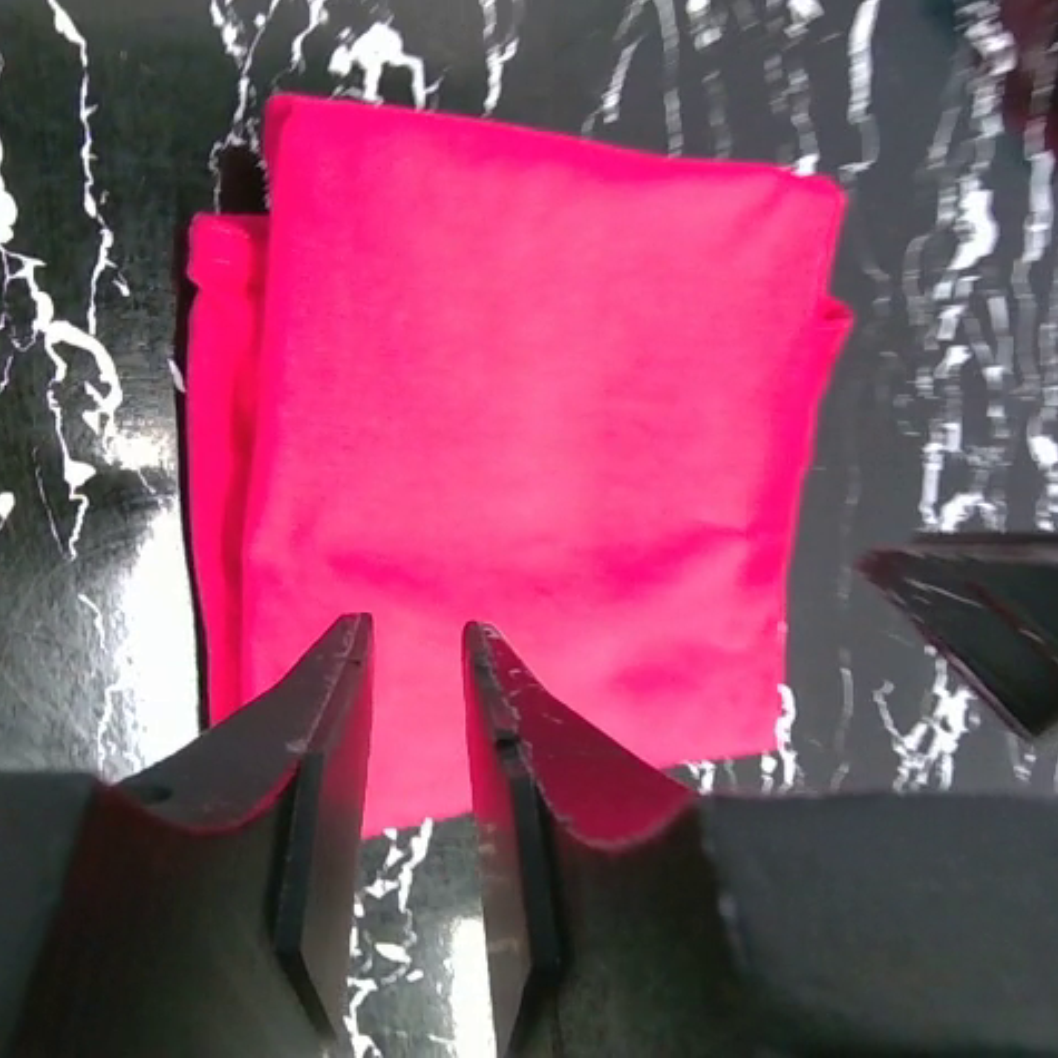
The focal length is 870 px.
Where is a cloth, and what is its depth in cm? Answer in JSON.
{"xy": [506, 373], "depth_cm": 27.2}
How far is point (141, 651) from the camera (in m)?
0.259
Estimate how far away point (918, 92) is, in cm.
38.0
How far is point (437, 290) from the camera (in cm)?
25.4
